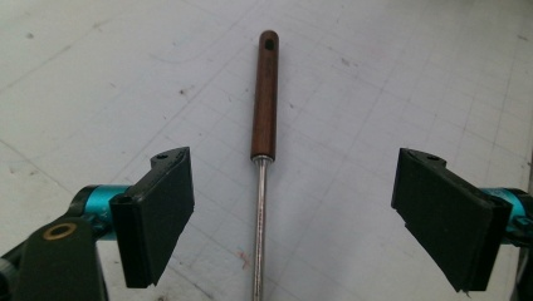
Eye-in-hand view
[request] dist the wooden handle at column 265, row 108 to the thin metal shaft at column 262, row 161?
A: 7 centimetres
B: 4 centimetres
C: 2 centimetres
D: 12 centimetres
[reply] B
